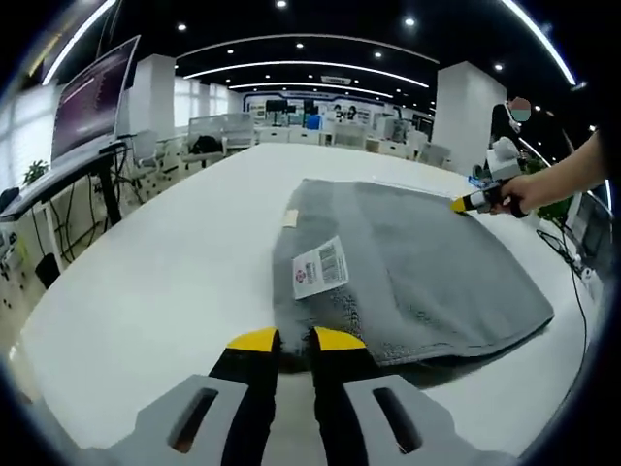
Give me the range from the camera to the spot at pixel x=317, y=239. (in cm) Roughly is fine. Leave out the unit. 20
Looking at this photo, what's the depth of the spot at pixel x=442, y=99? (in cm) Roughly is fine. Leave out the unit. 264
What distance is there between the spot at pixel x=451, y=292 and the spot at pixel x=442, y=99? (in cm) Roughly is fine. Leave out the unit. 449
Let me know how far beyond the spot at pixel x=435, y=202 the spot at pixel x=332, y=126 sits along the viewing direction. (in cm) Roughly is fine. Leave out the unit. 213
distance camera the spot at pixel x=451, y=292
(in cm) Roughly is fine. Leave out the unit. 15
